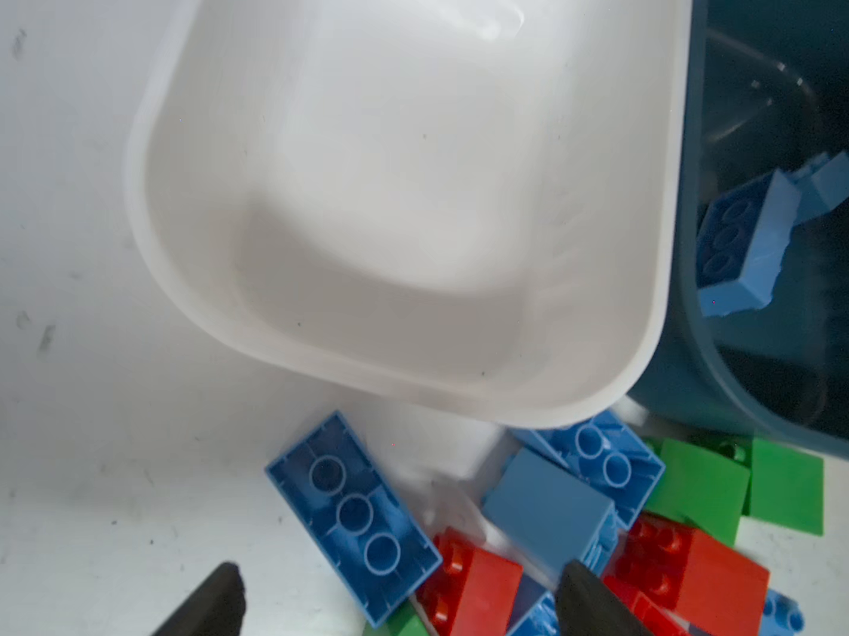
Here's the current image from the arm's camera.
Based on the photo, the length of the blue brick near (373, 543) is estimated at 0.063 meters.
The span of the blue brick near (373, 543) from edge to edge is 0.031 meters.
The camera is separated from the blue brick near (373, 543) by 0.145 meters.
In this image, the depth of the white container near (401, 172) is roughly 0.188 meters.
